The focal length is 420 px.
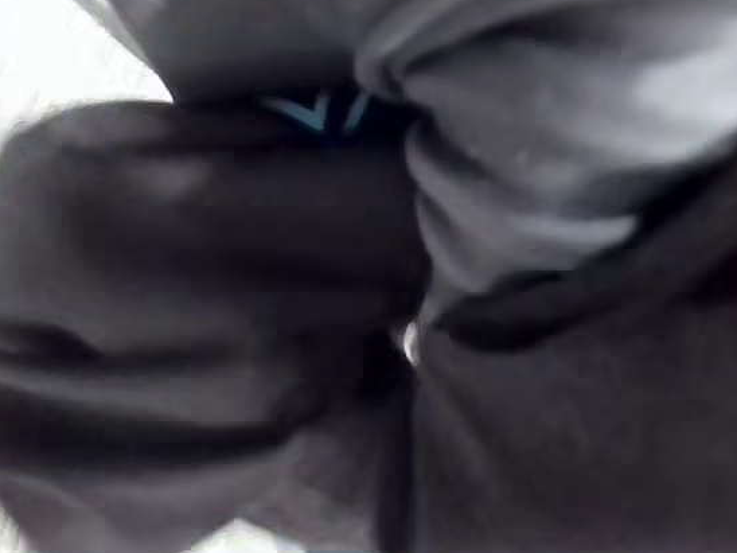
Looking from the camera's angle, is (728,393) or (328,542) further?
(328,542)

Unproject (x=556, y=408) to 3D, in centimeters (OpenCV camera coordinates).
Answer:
(2.9, 2.1, 6.4)

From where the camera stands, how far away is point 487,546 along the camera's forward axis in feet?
0.237

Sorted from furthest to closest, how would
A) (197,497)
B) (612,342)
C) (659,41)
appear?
(197,497), (612,342), (659,41)

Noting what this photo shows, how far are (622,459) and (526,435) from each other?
0.57 inches

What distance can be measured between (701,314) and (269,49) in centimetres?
8.1

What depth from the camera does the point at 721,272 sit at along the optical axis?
50 millimetres

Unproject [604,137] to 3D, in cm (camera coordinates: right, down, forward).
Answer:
(2.5, -1.5, 4.5)

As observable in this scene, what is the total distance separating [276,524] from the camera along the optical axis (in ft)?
0.323

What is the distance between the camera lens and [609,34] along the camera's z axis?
0.039m

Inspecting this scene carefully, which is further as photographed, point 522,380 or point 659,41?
point 522,380

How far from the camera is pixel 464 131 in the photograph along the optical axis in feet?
0.178

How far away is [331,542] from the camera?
0.098m

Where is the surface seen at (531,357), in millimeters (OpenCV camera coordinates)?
(27, 13, 69)

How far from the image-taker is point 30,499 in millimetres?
96

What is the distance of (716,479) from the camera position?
4.7 centimetres

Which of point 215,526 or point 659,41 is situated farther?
point 215,526

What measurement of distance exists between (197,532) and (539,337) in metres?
0.092

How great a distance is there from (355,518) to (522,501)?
0.041m

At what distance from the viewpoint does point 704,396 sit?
0.049 metres

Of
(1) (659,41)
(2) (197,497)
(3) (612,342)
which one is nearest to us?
(1) (659,41)
